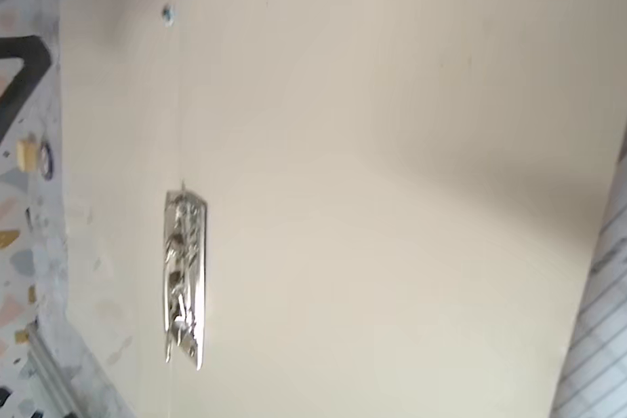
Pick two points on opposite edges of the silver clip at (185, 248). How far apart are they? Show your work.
True size: about 10.4 cm
Opposite edges: (185, 190), (185, 353)
Size in pixels = 353 - 190 = 163 px
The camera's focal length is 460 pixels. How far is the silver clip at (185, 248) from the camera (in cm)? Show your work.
Depth = focal length * true size / size in pixels = 460 * 10.4 / 163 = 29.3 cm
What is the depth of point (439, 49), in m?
0.149
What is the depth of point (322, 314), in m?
0.198
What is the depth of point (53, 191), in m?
0.500
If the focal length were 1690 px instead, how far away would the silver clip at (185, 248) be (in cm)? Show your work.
Depth = focal length * true size / size in pixels = 1690 * 10.4 / 163 = 107.8 cm
